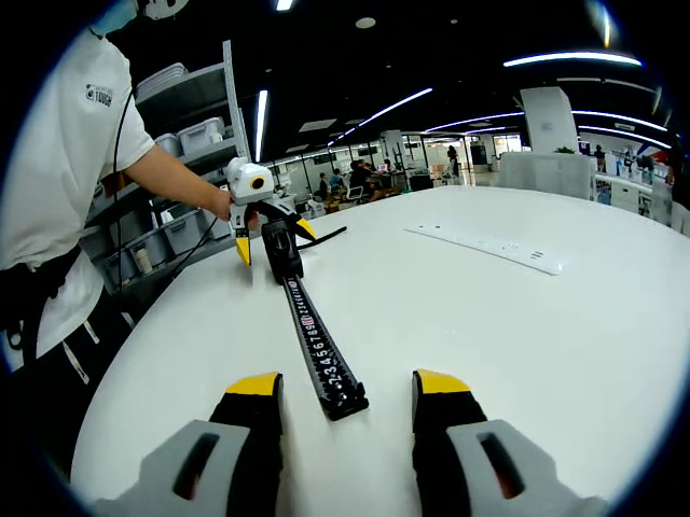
(1) Camera distance of the point at 222,287?
Solution: 14.4 inches
(2) Figure out whether the blade at 314,340 or the case at 283,253 is nearer the camera.
Solution: the blade
(3) Could you tell me how far apart the point at 353,362 and the case at 283,253 really are?
Solution: 7.5 inches
(4) What's the depth to the point at 326,121?
Solution: 183.9 inches
(5) In this picture, how far from the camera is the point at 441,136?
Solution: 201.0 inches
(6) quick check: the point at 353,362 or the point at 357,425 closer to cam?
Solution: the point at 357,425
